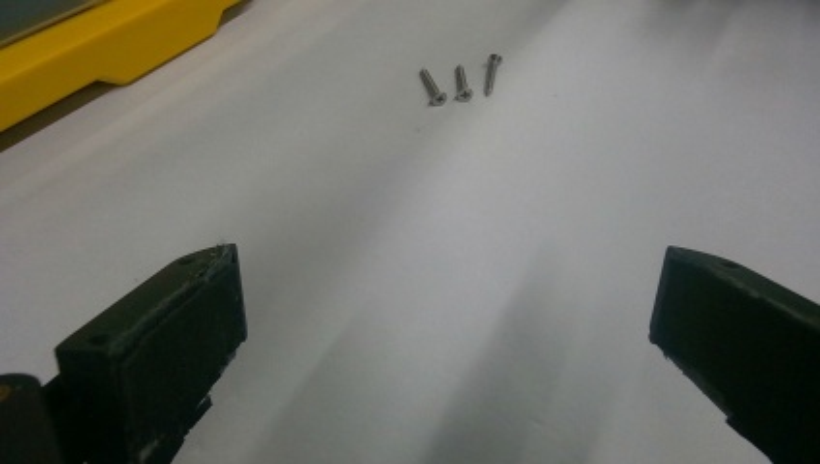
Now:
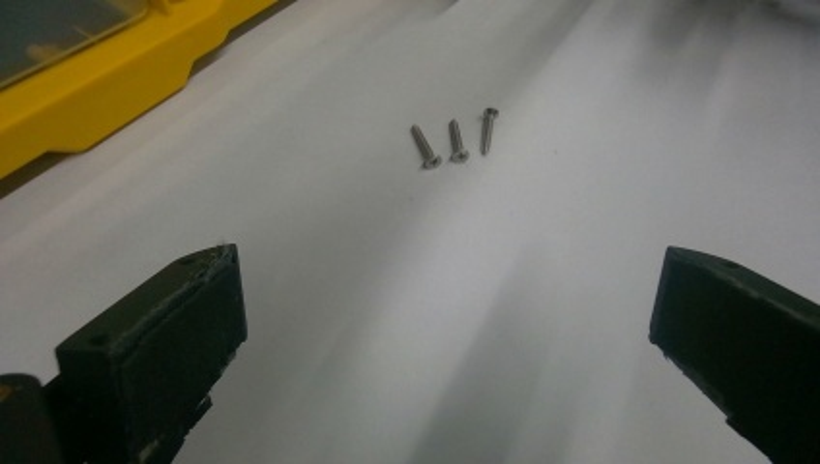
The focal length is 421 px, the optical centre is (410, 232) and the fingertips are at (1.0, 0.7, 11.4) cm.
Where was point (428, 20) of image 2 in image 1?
out of view
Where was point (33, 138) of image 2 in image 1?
[83, 67]
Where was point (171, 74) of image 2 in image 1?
[204, 19]
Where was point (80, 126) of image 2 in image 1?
[125, 59]
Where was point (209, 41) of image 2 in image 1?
out of view
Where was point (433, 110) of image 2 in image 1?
[440, 56]
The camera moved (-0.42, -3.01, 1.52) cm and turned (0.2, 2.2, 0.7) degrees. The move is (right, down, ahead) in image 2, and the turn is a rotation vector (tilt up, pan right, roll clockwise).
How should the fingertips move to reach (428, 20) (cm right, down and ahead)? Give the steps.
Same point in image 1: out of view, so can't triangulate
Estimated depth: about 23.4 cm
Right of the camera = (x - centre x) * depth / focal length = (428 - 410) * 23.4 / 421 = 1.0 cm
Down from the camera = (y - centre y) * depth / focal length = (20 - 232) * 23.4 / 421 = -11.8 cm
Offset = (right, down, depth) - fingertips = (1.0, -11.8, 23.4) - (1.0, 0.7, 11.4) = (0.0, -12.5, 12.0) cm
Between the fingers? no
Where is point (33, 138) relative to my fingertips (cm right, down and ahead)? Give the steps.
Same point in image 1: (83, 67)
Lens distortion: small
Corrected for the turn = (83, 67) rotated by (-0.2, -2.2, -0.7) degrees = (55, 68)
Shift in y = 68 - 138 = -70 px
Pixels from centre = 68 - 232 = -164 px
Depth = (focal length * move down - pixels from centre * move ahead) / shift = (421 * (-3.01) - (-164) * 1.52) / (-70) = (-1267.21 - (-249.28)) / (-70) = -1017.93 / (-70) = 14.5 cm
Right of the camera = (x - centre x) * depth / focal length = (33 - 410) * 14.5 / 421 = -13.0 cm
Down from the camera = (y - centre y) * depth / focal length = (138 - 232) * 14.5 / 421 = -3.2 cm
Offset = (right, down, depth) - fingertips = (-13.0, -3.2, 14.5) - (1.0, 0.7, 11.4) = (-14.0, -3.9, 3.1) cm
Between the fingers? no
